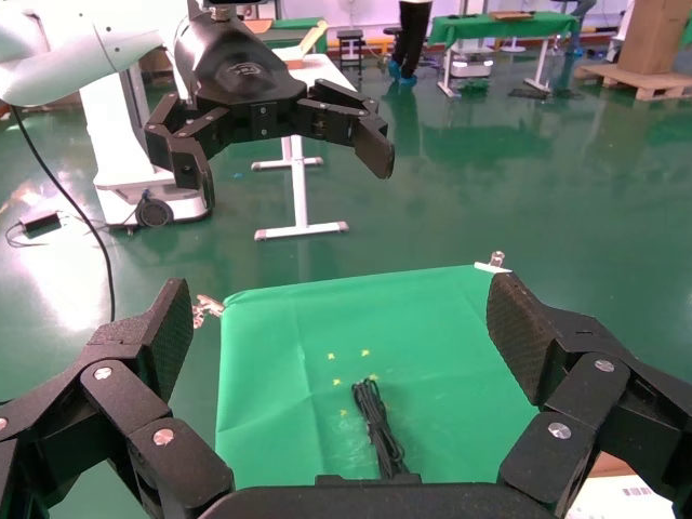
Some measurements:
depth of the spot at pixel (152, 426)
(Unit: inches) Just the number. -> 3.2
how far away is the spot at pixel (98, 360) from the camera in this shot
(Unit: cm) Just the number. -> 10.0
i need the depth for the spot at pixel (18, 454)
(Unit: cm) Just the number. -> 7.7
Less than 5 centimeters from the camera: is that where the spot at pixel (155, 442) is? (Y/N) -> N.
